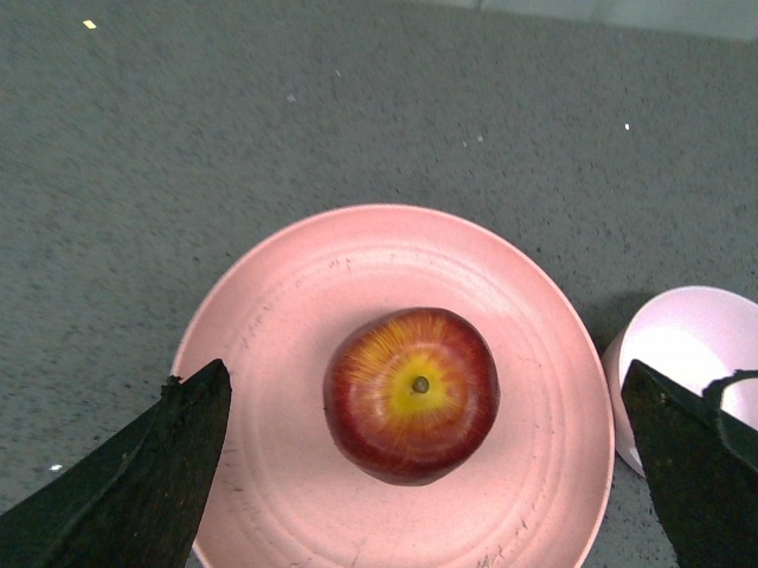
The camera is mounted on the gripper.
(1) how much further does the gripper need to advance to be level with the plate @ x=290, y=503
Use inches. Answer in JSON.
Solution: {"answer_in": 2.8}
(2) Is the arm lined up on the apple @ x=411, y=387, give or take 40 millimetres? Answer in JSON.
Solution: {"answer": false}
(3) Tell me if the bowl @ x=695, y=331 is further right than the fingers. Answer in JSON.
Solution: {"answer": true}
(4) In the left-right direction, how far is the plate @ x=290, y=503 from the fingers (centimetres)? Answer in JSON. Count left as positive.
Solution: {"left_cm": 5.4}
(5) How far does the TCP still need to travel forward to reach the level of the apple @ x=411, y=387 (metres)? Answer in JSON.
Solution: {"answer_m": 0.068}
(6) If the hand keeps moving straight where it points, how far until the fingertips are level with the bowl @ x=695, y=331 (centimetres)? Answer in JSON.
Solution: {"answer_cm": 15.8}
